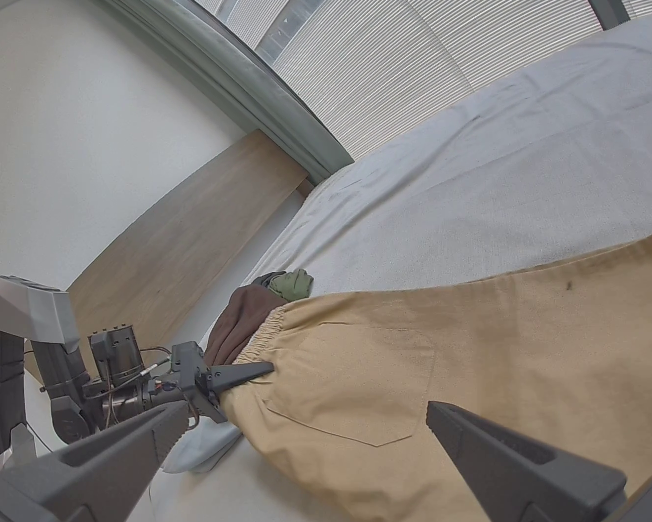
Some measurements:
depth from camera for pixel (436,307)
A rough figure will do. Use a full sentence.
The camera depth at pixel (436,307) is 245 millimetres.

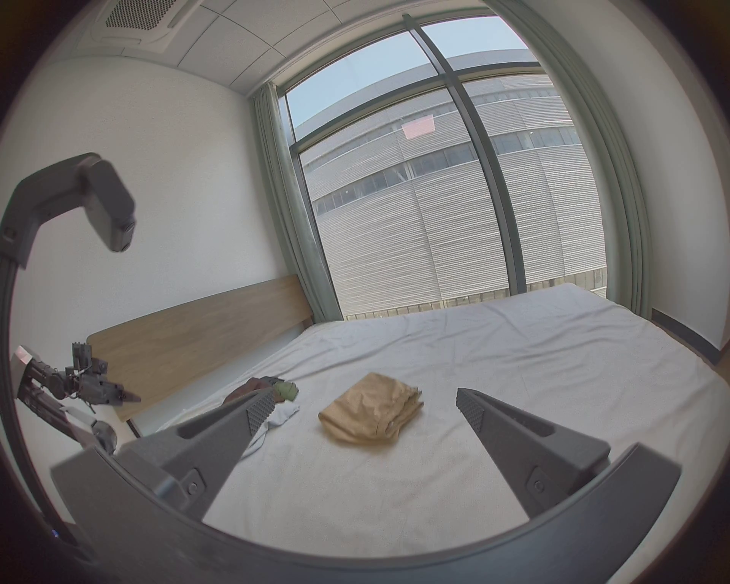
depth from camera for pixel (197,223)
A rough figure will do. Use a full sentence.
The camera depth at pixel (197,223) is 978 millimetres.

